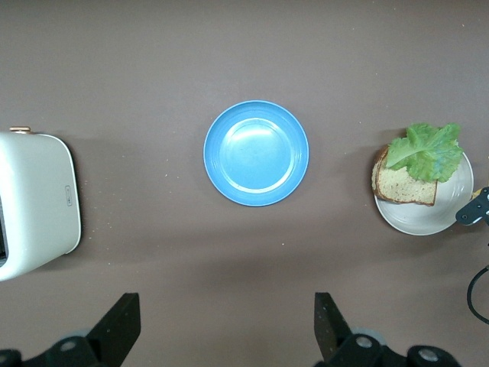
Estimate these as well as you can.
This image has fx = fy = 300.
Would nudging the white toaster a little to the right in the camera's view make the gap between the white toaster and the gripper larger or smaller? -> smaller
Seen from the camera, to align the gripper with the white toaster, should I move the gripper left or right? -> left
